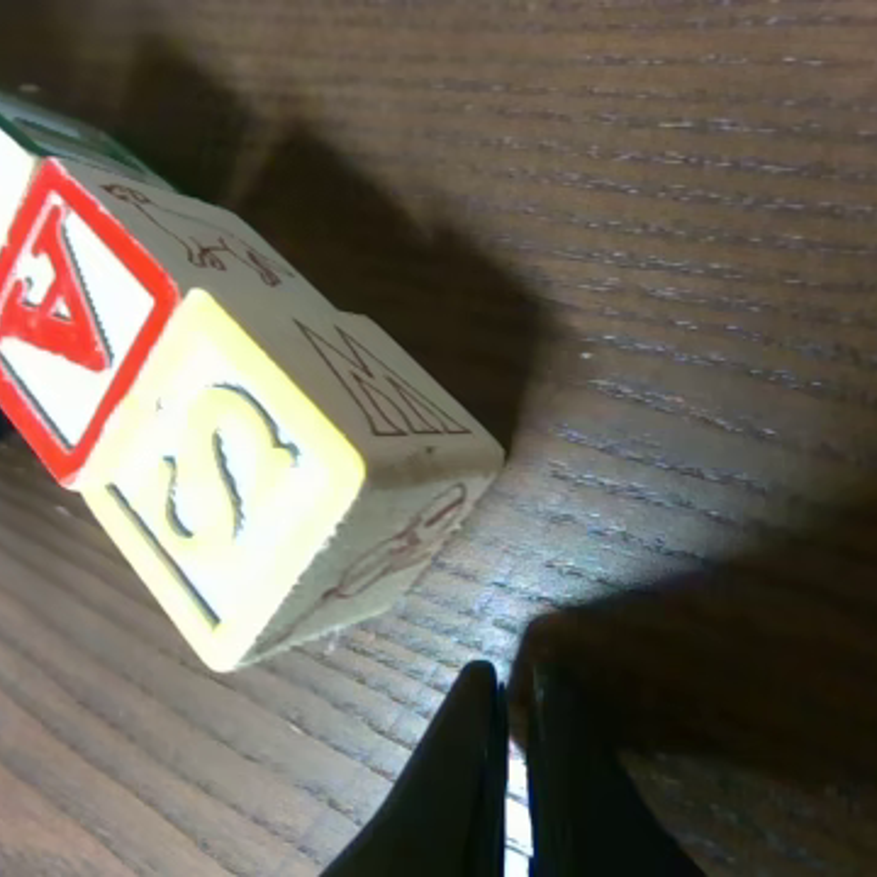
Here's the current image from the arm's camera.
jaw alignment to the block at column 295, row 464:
Left by 0.020 m / up by 0.037 m.
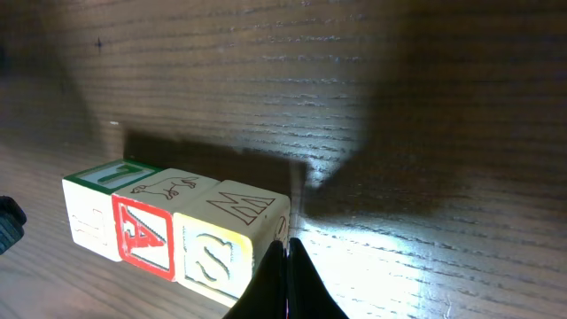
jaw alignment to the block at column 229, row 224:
Left by 0.015 m / up by 0.018 m.
